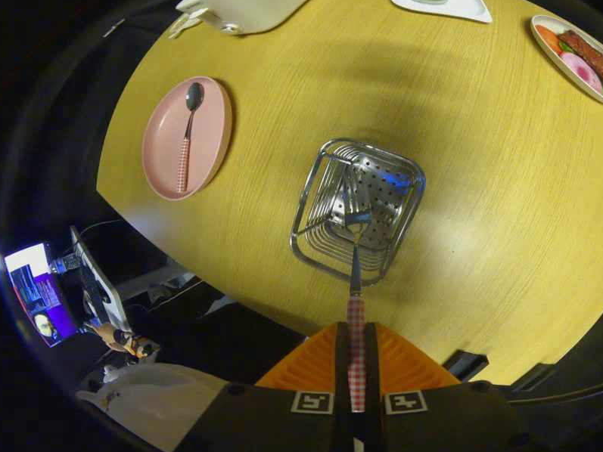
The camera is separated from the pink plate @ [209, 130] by 31 centimetres.
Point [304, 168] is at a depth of 27 centimetres.
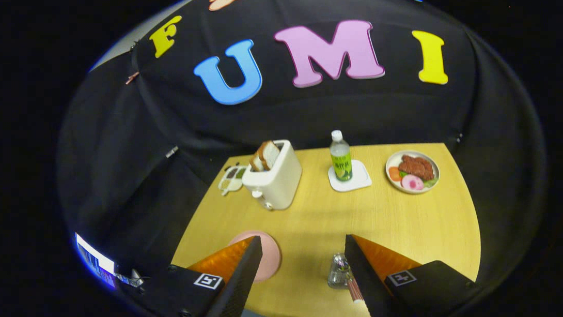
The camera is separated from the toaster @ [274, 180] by 49 centimetres.
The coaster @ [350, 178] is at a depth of 53 centimetres.
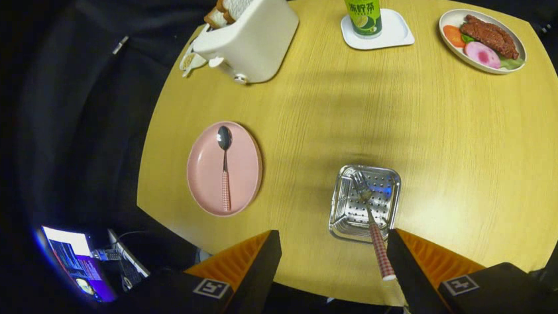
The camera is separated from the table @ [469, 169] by 23 centimetres.
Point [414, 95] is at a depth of 29 centimetres.
